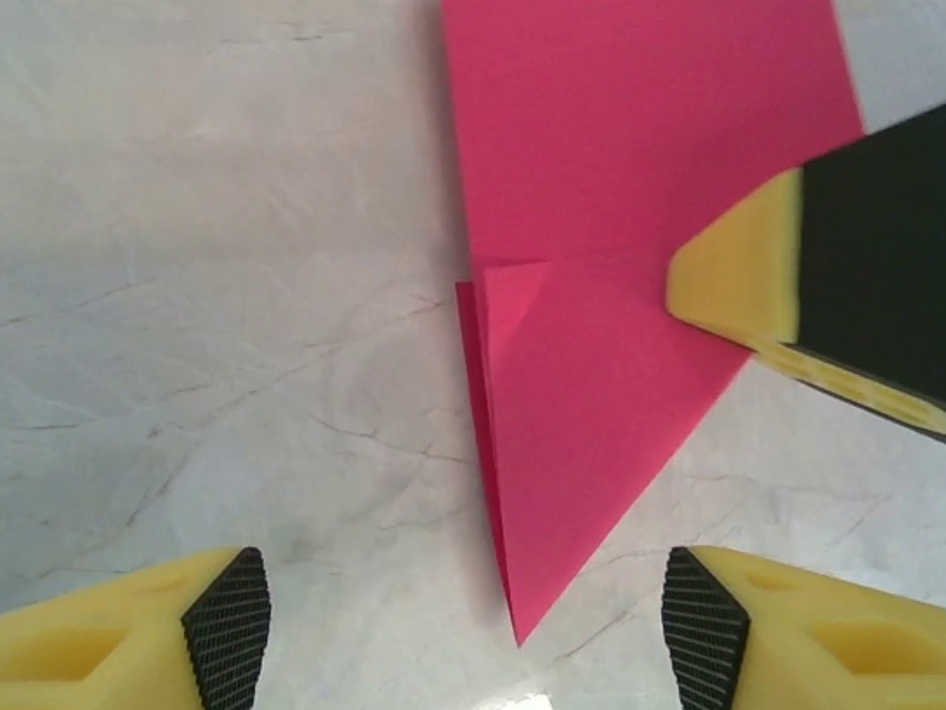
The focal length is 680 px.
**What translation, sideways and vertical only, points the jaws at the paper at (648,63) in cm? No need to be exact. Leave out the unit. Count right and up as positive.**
+5, +6

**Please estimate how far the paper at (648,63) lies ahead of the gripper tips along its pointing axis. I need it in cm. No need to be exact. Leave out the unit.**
12

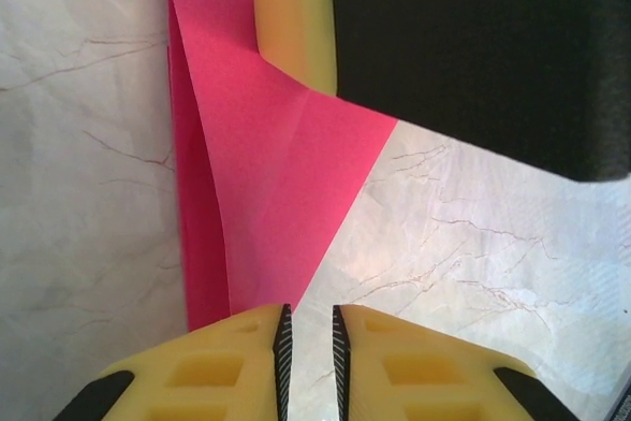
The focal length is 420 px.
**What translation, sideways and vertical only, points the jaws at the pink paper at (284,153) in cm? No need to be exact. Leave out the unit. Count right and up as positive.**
-1, +3

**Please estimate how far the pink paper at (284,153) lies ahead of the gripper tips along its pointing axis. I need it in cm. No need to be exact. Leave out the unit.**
3

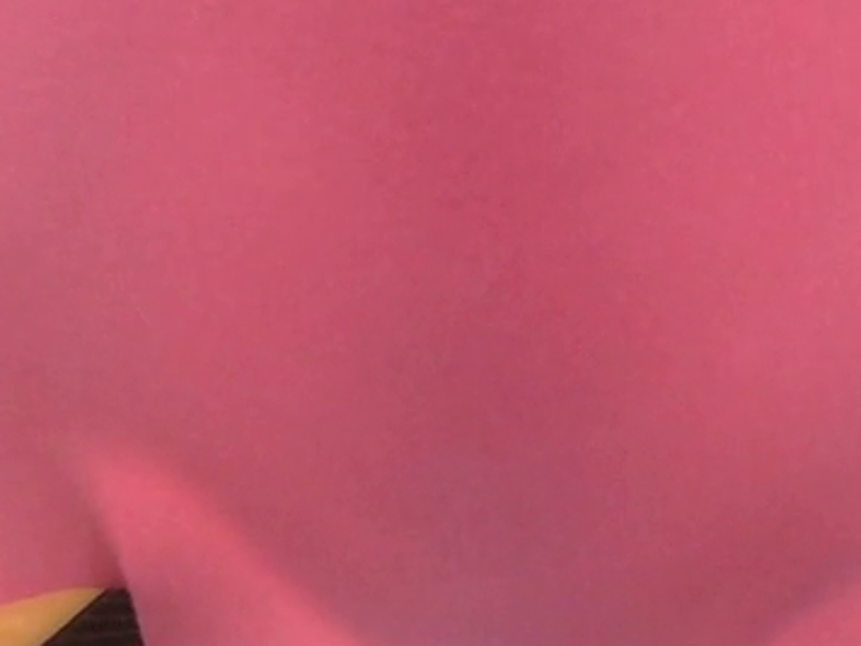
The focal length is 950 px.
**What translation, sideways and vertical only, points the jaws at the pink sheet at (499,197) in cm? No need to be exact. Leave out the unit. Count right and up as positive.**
+0, +5

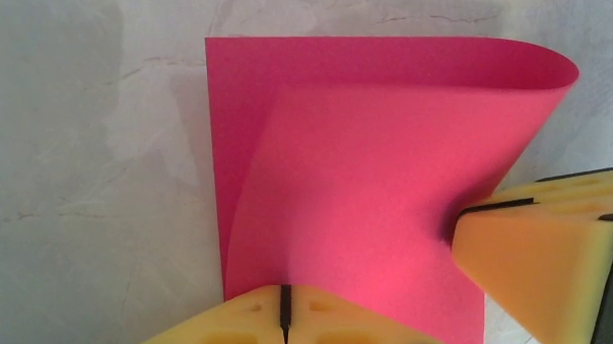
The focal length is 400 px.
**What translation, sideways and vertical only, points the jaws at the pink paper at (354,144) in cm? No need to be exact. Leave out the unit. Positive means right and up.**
+2, +3

